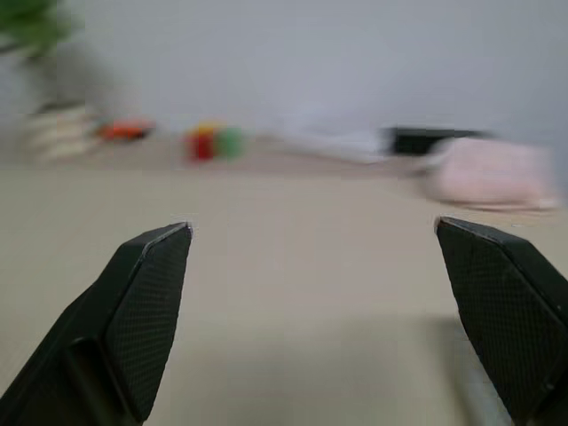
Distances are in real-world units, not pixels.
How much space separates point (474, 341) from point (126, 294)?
77 millimetres

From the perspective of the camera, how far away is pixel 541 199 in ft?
1.398

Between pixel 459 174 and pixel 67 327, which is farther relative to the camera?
pixel 459 174

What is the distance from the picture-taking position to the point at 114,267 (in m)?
0.069

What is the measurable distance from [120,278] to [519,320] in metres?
0.076

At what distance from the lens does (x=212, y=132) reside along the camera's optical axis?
617 mm

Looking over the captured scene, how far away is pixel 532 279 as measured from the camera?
0.064 metres

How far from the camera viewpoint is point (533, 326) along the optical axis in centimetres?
6.2

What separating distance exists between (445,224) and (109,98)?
0.836 m

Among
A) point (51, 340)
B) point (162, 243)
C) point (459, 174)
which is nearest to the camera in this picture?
point (51, 340)

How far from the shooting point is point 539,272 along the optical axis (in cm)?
6.5

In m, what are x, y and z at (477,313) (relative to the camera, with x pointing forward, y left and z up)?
(0.080, -0.045, -0.023)

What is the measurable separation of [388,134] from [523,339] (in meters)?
0.580

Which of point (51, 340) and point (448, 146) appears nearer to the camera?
point (51, 340)

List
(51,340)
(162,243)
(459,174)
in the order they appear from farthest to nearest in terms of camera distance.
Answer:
1. (459,174)
2. (162,243)
3. (51,340)

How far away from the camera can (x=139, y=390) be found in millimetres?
66

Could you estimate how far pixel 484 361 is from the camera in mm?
78

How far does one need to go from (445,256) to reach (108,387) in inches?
3.38

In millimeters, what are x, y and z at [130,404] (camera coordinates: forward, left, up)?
(64, 27, -35)

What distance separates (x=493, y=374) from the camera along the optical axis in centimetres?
7.4

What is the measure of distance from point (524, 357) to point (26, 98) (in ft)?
3.208

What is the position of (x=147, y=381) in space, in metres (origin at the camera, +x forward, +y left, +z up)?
(0.069, 0.026, -0.033)

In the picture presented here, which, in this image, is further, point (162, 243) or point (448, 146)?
point (448, 146)
